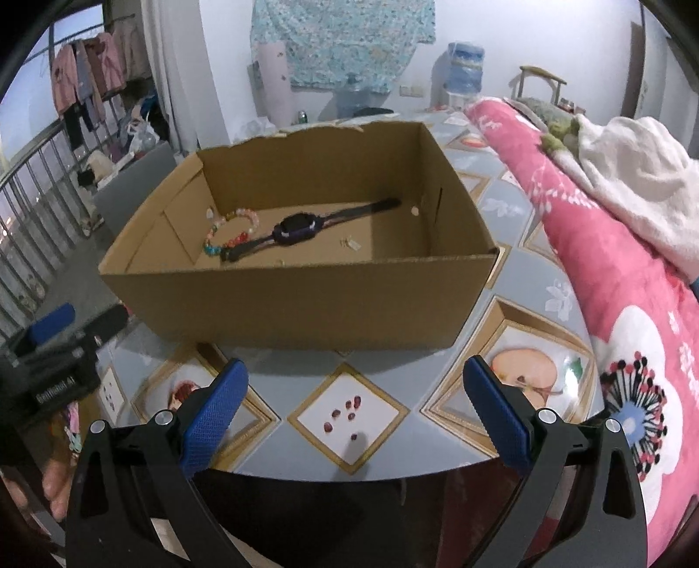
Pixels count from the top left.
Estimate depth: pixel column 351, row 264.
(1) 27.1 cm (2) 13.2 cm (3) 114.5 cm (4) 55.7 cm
2
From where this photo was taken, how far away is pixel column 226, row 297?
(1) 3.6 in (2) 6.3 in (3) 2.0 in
2
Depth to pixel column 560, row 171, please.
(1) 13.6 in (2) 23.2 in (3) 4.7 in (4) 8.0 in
1
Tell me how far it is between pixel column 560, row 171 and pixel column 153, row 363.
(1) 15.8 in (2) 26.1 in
2
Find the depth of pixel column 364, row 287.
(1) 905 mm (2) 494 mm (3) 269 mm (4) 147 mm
4
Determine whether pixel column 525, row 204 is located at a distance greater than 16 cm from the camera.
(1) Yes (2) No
1
